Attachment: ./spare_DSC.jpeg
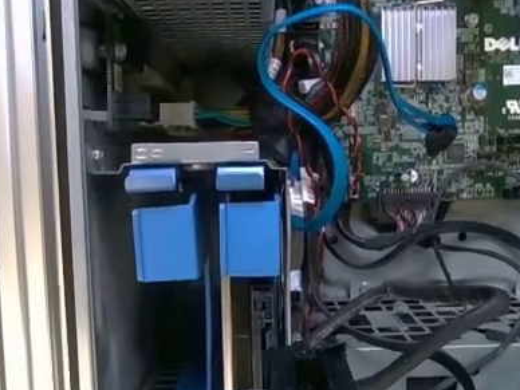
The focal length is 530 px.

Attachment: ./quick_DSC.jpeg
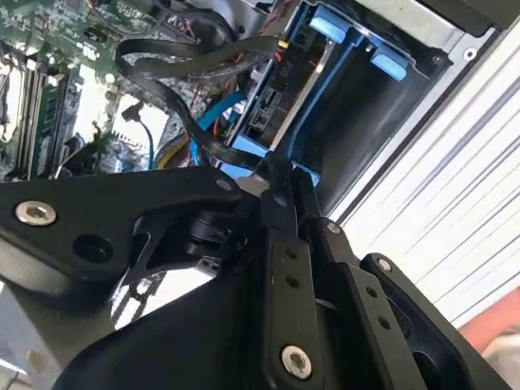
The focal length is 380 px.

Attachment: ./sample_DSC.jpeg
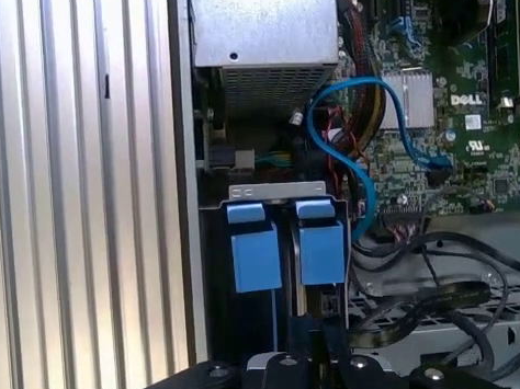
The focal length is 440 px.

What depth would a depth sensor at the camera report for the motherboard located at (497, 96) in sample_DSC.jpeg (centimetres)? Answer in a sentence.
From where the picture was taken, the motherboard located at (497, 96) in sample_DSC.jpeg is about 33.1 centimetres away.
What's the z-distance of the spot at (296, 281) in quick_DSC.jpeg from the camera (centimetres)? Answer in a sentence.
The distance from the camera to the spot at (296, 281) in quick_DSC.jpeg is 8.6 centimetres.
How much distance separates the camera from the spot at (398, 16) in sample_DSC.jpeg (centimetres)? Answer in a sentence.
The photo places the spot at (398, 16) in sample_DSC.jpeg at a depth of 32.8 centimetres.
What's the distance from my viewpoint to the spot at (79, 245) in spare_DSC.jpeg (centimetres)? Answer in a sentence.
The estimated depth of the spot at (79, 245) in spare_DSC.jpeg from the camera is 17.1 centimetres.
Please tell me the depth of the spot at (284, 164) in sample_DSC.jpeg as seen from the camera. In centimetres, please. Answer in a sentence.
The spot at (284, 164) in sample_DSC.jpeg is at a depth of 26.8 centimetres.
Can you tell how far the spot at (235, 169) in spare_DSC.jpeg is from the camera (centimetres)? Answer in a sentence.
The estimated depth of the spot at (235, 169) in spare_DSC.jpeg from the camera is 18.0 centimetres.
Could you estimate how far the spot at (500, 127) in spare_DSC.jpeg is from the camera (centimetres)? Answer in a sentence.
The camera sees the spot at (500, 127) in spare_DSC.jpeg at a depth of 31.7 centimetres.
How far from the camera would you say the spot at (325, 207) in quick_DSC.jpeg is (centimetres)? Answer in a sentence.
Relative to the camera, the spot at (325, 207) in quick_DSC.jpeg sits at a depth of 21.8 centimetres.
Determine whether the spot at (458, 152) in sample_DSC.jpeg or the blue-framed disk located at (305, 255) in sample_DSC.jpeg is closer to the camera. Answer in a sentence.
Of the spot at (458, 152) in sample_DSC.jpeg and the blue-framed disk located at (305, 255) in sample_DSC.jpeg, the one in front from the camera's view is the blue-framed disk located at (305, 255) in sample_DSC.jpeg.
